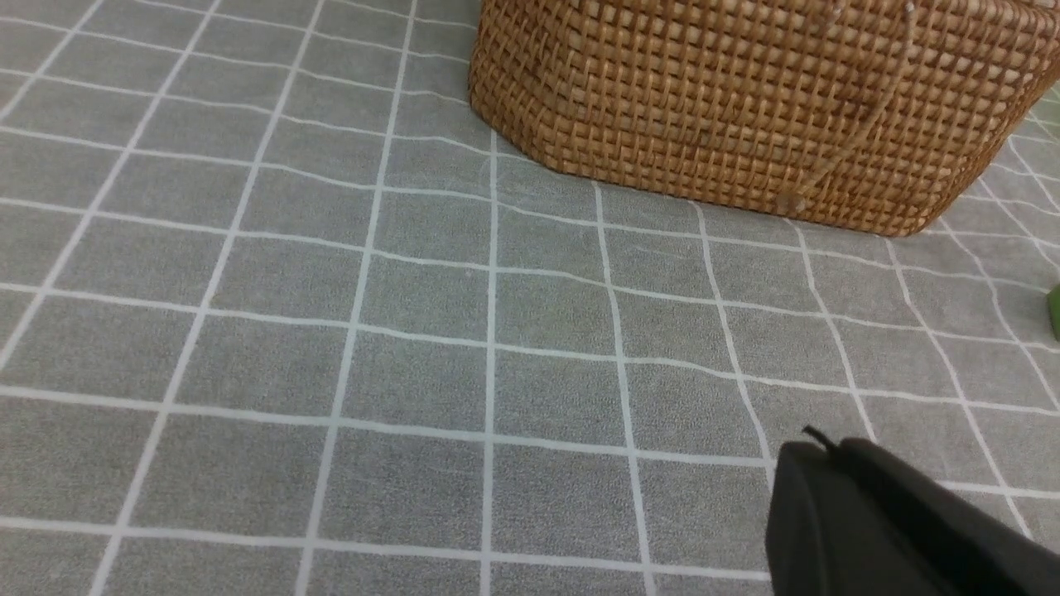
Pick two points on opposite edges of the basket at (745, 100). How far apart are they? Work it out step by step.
Actual size: about 25.0 cm
Edges: (482, 118), (1023, 118)
Apparent size = 1023 - 482 = 541 px
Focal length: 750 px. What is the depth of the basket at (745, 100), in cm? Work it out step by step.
Depth = focal length * actual size / apparent size = 750 * 25.0 / 541 = 34.7 cm
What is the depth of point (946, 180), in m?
0.362
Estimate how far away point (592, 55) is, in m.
0.321
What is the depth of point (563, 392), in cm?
27.5
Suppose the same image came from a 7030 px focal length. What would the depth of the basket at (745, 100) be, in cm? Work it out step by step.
Depth = focal length * actual size / apparent size = 7030 * 25.0 / 541 = 324.9 cm
